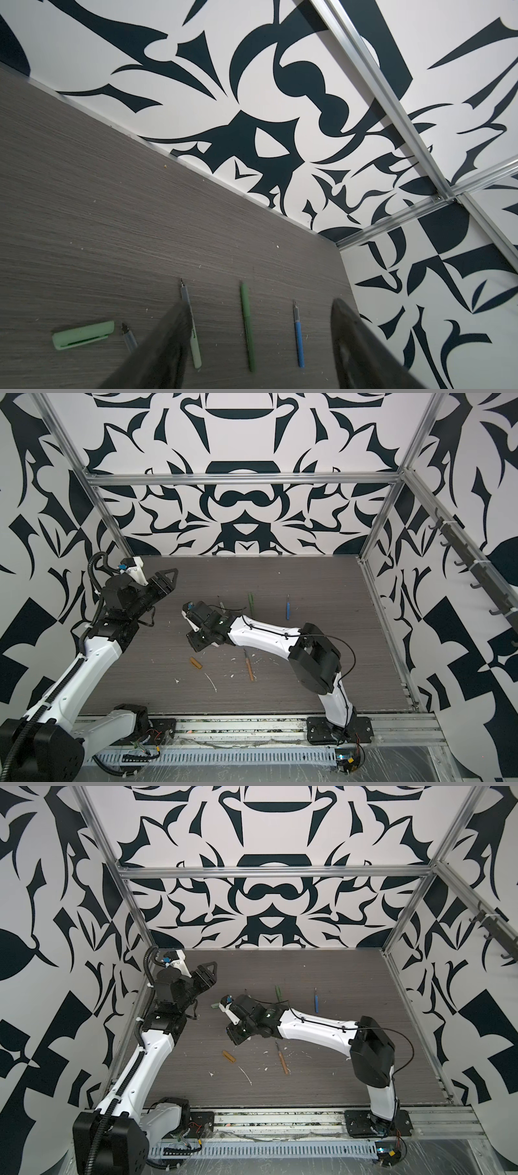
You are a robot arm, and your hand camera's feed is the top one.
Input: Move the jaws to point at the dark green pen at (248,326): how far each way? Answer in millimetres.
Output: Move the gripper 15 millimetres left and 322 millimetres down.
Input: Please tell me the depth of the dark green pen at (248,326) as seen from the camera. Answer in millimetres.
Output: 419 millimetres, roughly.
